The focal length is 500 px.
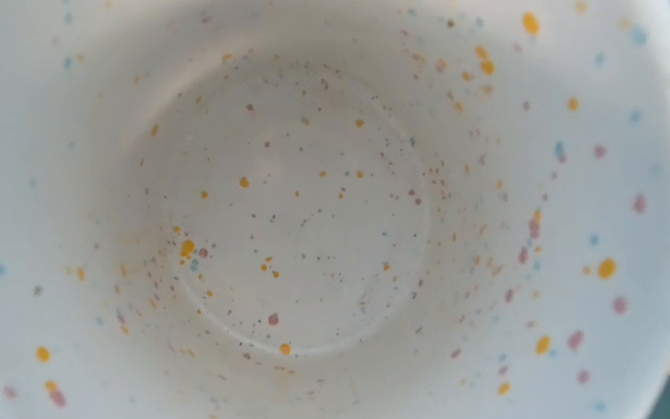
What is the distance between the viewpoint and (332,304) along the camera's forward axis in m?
0.146

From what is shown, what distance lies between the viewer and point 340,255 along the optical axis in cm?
14.5

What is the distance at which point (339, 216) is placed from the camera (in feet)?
0.476

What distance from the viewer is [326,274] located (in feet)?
0.478

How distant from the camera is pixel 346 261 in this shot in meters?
0.145

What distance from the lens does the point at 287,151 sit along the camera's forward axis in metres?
0.144
